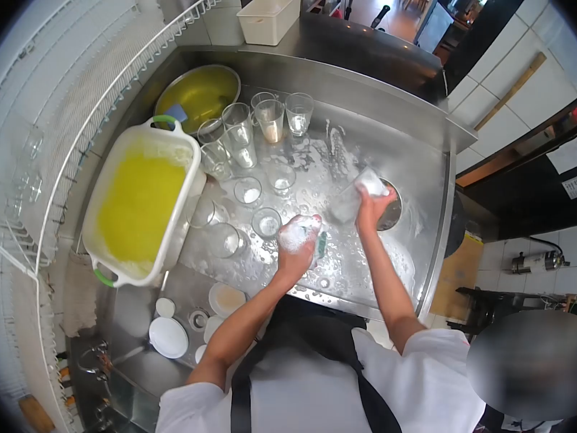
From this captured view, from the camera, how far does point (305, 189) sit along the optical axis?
0.691m

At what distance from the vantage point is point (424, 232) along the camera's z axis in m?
0.669

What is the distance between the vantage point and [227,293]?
36.19 inches

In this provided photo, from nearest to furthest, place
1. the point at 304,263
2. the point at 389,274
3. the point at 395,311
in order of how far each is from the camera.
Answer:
the point at 304,263
the point at 395,311
the point at 389,274

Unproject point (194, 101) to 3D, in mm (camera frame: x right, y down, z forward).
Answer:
(-364, -449, 722)

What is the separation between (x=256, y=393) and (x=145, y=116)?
2.854 ft

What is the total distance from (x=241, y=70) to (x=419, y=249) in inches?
41.35

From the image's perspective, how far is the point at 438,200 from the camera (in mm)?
678

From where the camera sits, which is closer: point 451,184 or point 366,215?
point 366,215

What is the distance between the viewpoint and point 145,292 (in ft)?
2.985

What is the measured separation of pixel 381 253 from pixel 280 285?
247 millimetres

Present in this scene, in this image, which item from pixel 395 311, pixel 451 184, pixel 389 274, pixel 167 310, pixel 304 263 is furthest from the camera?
pixel 167 310

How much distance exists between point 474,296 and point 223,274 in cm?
215.5

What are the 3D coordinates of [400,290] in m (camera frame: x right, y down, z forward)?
(0.248, 0.162, 0.426)

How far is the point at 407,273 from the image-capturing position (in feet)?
2.104

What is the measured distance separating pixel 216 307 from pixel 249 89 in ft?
3.201

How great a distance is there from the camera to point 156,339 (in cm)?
90.1

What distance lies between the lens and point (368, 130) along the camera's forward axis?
0.739 metres

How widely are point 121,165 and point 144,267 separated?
32.0cm

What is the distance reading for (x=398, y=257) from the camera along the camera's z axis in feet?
2.138

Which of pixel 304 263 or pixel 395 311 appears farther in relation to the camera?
pixel 395 311

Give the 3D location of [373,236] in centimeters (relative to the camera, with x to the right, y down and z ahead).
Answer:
(19.1, 4.6, 47.6)
